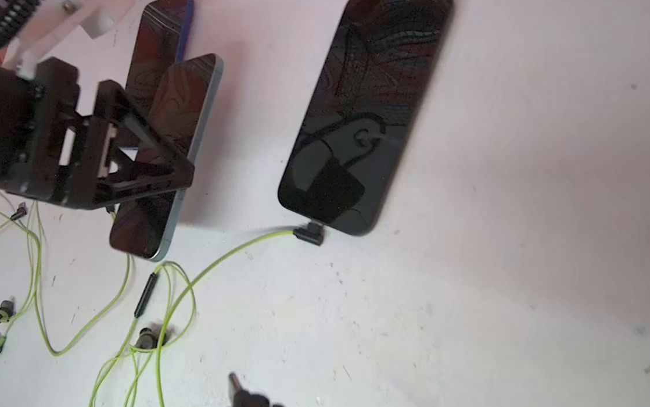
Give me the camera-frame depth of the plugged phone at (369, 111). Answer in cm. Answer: 25.7 cm
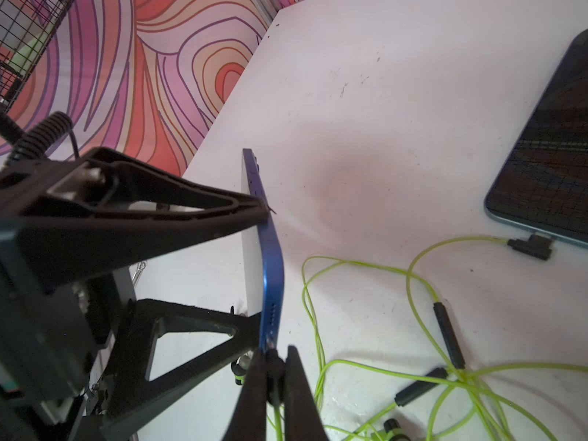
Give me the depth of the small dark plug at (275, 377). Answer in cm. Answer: 8.1 cm
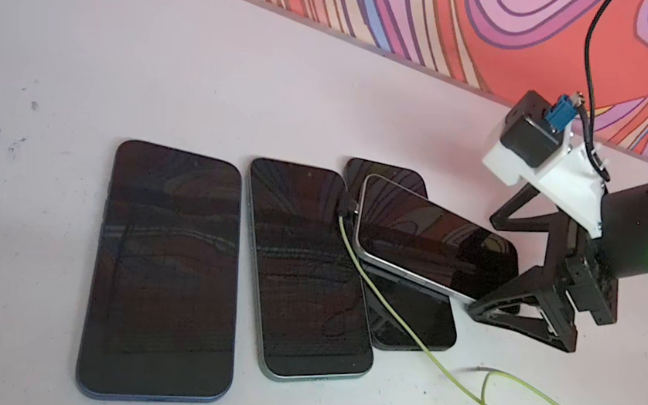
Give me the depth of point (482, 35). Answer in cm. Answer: 56.1 cm
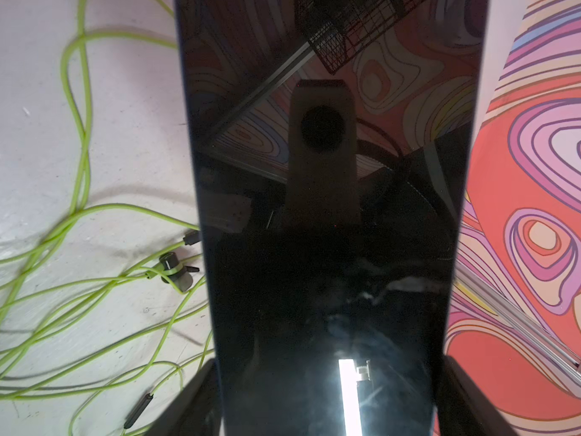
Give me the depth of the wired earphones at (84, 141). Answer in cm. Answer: 13.1 cm
